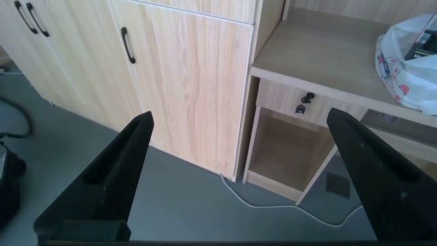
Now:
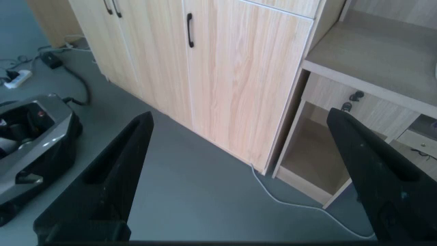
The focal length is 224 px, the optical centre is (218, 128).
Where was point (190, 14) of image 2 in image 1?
[124, 29]
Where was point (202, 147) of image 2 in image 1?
[167, 163]
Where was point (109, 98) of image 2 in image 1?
[56, 124]
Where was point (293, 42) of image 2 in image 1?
[237, 49]
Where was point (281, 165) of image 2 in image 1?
[249, 169]
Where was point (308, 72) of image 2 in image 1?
[258, 79]
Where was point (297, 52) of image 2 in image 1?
[243, 60]
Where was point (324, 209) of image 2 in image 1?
[297, 205]
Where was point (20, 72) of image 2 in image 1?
out of view
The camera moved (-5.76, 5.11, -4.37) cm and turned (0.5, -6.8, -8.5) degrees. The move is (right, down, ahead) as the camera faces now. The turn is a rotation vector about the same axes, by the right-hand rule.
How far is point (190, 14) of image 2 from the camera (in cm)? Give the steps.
In image 1: (124, 29)
Lens distortion: small
With the camera's turn undone = (124, 29) rotated by (-0.5, 6.8, 8.5) degrees = (169, 25)
Parallax in x = 169 - 190 = -21 px
Pixels from centre = 169 - 218 = -49 px
Depth = (focal length * move right - pixels from centre * move ahead) / parallax = (224 * (-5.76) - (-49) * (-4.37)) / (-21) = (-1290.24 - 214.13) / (-21) = -1504.37 / (-21) = 71.6 cm
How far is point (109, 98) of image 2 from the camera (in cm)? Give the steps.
In image 1: (56, 124)
Lens distortion: small
With the camera's turn undone = (56, 124) rotated by (-0.5, 6.8, 8.5) degrees = (95, 106)
Parallax in x = 95 - 109 = -14 px
Pixels from centre = 95 - 218 = -123 px
Depth = (focal length * move right - pixels from centre * move ahead) / parallax = (224 * (-5.76) - (-123) * (-4.37)) / (-14) = (-1290.24 - 537.51) / (-14) = -1827.75 / (-14) = 130.6 cm
